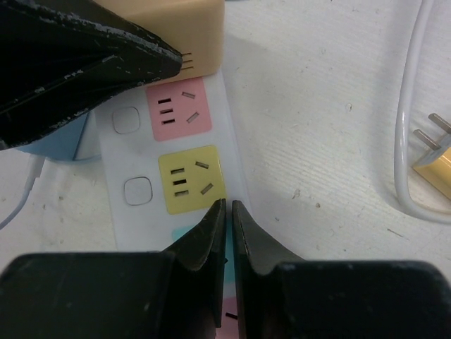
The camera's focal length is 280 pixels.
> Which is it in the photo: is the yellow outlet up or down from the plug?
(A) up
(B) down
B
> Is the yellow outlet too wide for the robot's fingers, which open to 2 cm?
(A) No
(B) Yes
B
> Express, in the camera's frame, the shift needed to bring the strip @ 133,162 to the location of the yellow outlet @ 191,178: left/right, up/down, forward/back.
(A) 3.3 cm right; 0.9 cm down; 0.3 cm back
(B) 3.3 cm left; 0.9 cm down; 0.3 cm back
A
